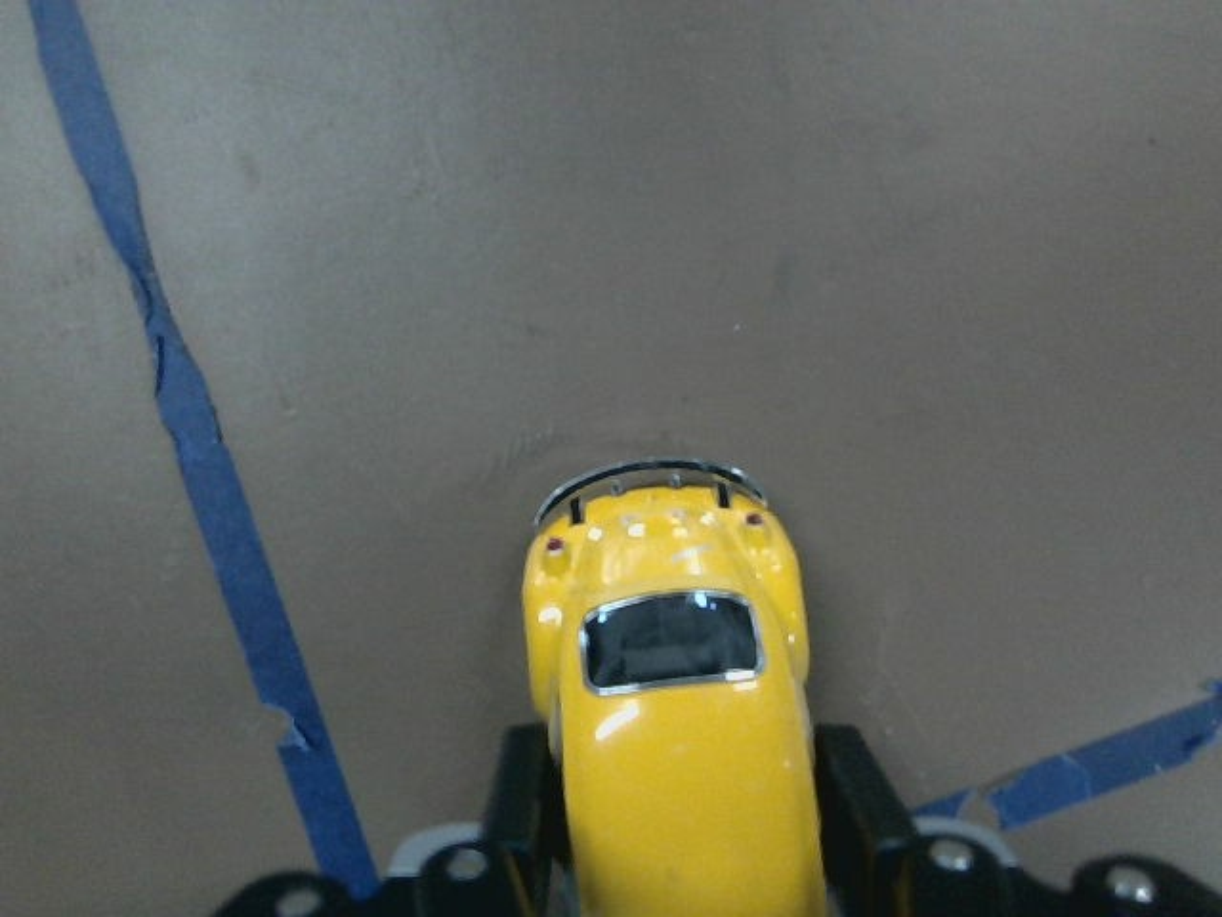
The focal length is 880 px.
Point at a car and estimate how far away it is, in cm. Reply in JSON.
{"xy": [669, 654], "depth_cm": 13.1}
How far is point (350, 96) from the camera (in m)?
0.168
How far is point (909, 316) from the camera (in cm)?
16.8
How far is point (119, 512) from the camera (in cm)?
16.7
